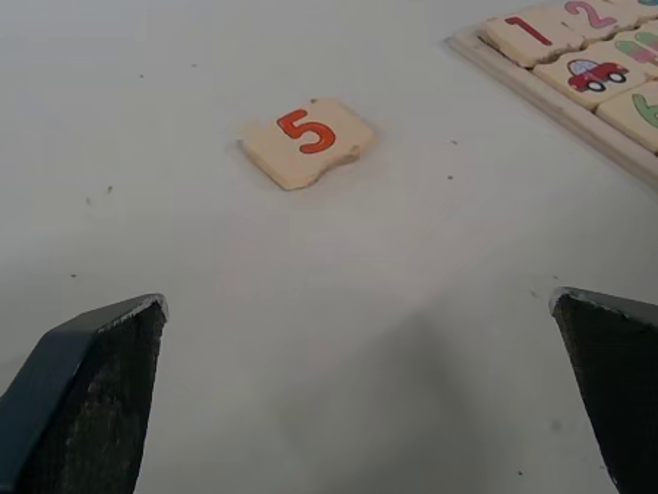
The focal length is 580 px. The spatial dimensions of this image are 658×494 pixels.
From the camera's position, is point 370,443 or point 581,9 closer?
point 370,443

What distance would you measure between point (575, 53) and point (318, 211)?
0.131m

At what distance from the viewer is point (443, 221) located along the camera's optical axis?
16.6cm

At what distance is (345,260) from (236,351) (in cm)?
3.9

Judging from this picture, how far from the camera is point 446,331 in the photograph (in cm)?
14.1

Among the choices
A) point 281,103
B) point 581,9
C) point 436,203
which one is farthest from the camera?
point 581,9

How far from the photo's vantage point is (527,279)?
15.4cm

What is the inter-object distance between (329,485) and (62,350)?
0.214 ft

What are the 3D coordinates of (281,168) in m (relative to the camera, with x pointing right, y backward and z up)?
(-0.014, -0.172, 0.023)

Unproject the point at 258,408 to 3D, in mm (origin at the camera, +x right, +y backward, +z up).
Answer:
(-15, -123, -35)

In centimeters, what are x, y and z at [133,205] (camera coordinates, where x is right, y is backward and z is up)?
(-5.4, -15.8, 1.1)

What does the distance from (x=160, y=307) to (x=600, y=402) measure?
0.237 ft

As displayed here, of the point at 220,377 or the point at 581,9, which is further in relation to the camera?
the point at 581,9

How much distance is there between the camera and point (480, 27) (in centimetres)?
23.4

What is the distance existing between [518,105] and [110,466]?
0.596ft

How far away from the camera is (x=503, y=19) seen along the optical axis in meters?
0.231

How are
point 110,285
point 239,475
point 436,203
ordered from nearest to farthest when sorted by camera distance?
point 239,475 < point 110,285 < point 436,203

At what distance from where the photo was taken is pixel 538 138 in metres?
0.195

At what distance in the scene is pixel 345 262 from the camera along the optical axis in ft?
0.500

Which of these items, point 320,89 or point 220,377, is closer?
point 220,377

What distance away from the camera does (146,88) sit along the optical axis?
0.636ft

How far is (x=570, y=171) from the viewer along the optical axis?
0.185 meters
